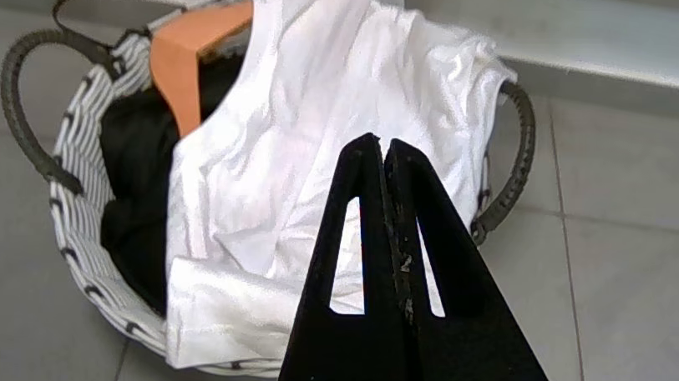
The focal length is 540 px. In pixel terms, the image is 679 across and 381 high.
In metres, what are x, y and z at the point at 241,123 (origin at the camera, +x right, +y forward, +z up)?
(-0.082, 0.454, 0.056)

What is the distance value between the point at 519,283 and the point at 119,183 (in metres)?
0.542

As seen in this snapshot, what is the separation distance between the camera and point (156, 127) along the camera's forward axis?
476mm

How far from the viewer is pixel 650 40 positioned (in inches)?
31.81

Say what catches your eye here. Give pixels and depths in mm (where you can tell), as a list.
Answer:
- white garment [336, 143]
- laundry basket [84, 234]: 429 mm
- orange hanger [181, 57]

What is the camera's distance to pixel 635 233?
0.821 meters

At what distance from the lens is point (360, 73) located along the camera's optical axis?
0.485m

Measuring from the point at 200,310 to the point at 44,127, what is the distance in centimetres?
57.9

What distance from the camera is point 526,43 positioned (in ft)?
2.761

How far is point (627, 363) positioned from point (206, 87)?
64.2cm

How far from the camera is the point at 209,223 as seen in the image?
41.9 cm

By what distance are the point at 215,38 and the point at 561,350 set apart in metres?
0.584

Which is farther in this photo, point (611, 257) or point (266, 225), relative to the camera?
point (611, 257)

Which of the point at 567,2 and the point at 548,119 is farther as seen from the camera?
the point at 548,119

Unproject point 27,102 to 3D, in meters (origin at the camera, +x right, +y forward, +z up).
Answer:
(-0.471, 0.813, 0.134)

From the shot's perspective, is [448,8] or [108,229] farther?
[448,8]

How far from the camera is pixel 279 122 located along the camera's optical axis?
45.1 cm

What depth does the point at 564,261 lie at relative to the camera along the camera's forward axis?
78.5cm
